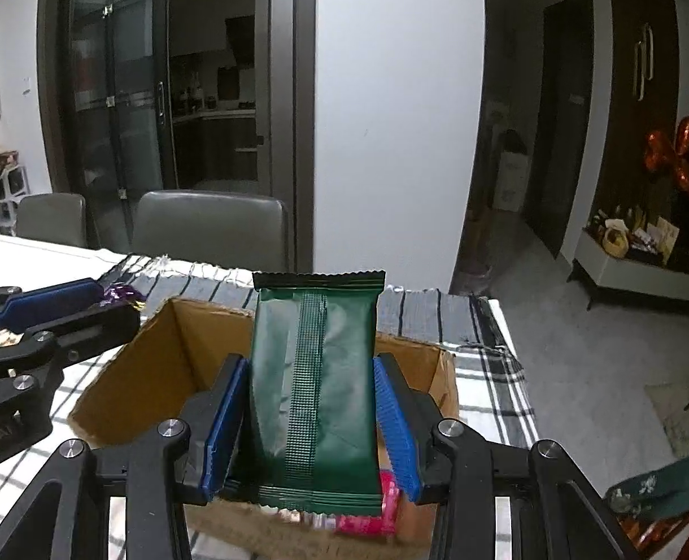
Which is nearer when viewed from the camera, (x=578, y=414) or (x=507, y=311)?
(x=578, y=414)

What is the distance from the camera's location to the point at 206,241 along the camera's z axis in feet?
2.120

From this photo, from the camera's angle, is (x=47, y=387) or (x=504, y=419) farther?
(x=504, y=419)

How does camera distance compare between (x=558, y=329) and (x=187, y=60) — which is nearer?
(x=558, y=329)

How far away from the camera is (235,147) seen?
3.141 metres

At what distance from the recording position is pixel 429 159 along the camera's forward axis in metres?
1.187

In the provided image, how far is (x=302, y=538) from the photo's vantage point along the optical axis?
0.141m

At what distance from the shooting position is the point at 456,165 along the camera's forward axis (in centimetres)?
118.6

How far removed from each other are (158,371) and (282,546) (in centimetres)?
17.6

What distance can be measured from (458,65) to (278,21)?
739 millimetres

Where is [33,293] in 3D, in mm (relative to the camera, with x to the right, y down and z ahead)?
(-136, 8, 108)

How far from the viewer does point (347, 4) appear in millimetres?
917

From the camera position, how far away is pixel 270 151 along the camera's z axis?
148.8cm

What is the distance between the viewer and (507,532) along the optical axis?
23.7cm

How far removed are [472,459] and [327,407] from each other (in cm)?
5.4

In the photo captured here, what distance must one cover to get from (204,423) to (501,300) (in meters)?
2.037

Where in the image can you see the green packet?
(313,387)

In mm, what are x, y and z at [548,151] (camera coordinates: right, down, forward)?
(1807, -1080, 2511)
